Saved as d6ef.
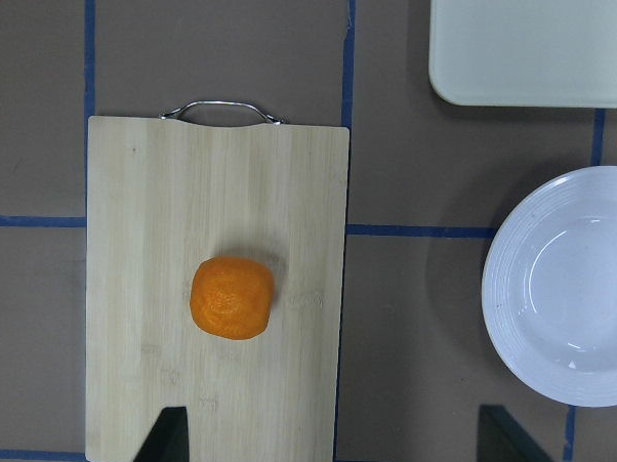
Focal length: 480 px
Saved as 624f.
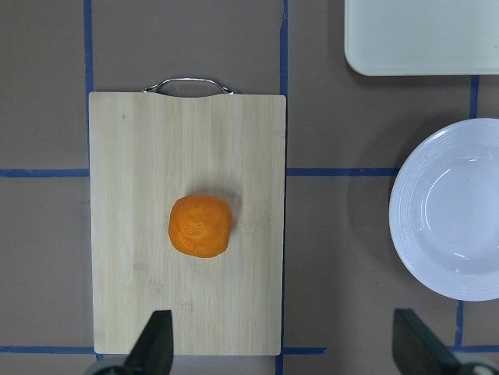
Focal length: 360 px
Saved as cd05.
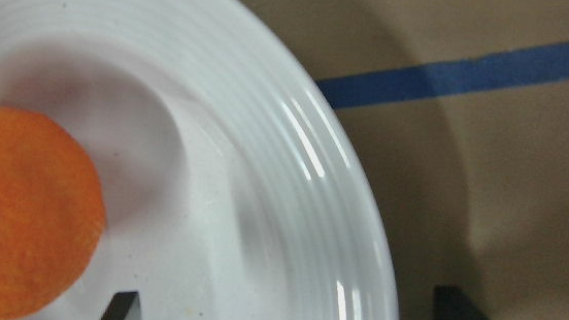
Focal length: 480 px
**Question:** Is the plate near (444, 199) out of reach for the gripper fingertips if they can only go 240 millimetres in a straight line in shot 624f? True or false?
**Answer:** true

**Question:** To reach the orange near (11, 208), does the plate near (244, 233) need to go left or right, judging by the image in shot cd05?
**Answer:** left

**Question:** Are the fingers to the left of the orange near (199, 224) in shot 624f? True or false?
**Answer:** false

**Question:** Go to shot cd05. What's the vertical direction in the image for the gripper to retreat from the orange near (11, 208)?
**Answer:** down

